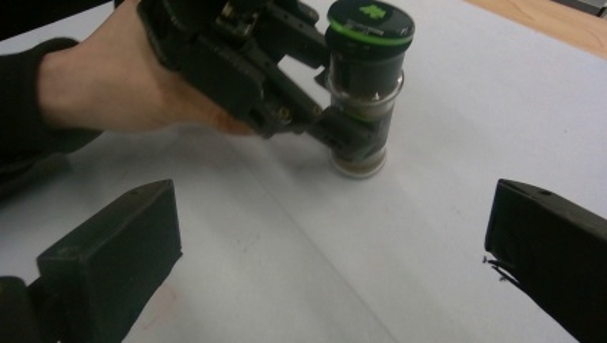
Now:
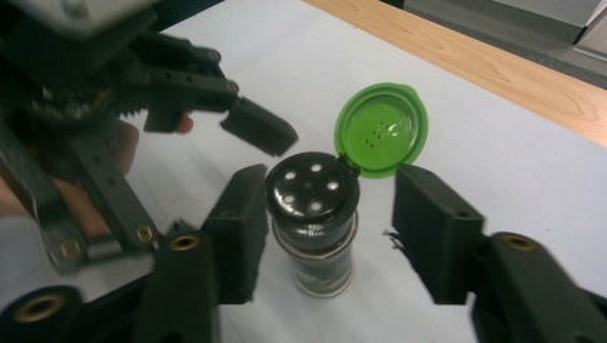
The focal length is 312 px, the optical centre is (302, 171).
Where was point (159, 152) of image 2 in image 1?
hidden
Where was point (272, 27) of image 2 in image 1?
out of view
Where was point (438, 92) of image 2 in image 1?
[464, 21]
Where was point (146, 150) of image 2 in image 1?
hidden
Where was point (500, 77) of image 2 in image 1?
[523, 16]
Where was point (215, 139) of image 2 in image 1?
hidden
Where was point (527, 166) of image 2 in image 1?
[547, 83]
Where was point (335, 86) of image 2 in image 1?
hidden
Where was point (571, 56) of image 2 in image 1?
hidden
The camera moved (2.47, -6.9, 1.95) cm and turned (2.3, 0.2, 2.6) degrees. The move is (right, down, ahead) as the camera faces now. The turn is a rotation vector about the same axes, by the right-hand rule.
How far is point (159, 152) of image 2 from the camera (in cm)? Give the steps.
Match in image 1: hidden, so can't triangulate
Estimated depth ~ 29.3 cm
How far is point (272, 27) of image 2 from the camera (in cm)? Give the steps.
Match in image 1: out of view, so can't triangulate
Estimated depth ~ 39.4 cm
